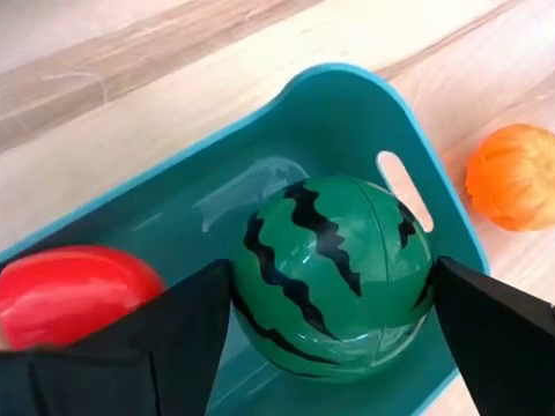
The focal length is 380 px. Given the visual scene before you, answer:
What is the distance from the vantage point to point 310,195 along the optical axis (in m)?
0.10

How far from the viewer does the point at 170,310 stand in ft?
0.24

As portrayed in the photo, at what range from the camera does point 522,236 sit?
204 millimetres

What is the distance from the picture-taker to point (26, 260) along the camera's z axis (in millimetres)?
88

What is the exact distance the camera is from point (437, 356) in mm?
117

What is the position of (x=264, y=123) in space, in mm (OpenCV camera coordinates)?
(-4, -29, 131)

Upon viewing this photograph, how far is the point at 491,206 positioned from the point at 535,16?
13.6 cm

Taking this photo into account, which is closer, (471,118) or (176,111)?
(176,111)

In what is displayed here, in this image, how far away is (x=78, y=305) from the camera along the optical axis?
0.08m

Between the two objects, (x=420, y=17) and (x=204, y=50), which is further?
(x=420, y=17)

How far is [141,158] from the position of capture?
0.14 metres

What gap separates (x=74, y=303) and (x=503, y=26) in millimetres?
249

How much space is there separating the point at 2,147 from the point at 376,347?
0.14 m

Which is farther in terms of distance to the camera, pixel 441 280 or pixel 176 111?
pixel 176 111

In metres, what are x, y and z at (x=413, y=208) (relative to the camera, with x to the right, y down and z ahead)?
(0.067, 0.000, 0.181)

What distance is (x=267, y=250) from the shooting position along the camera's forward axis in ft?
0.30

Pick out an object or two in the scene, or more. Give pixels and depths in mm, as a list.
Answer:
- red tomato (51, 294): 82 mm
- ball (415, 283): 91 mm
- striped watermelon (327, 272): 87 mm

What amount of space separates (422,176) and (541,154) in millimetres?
86
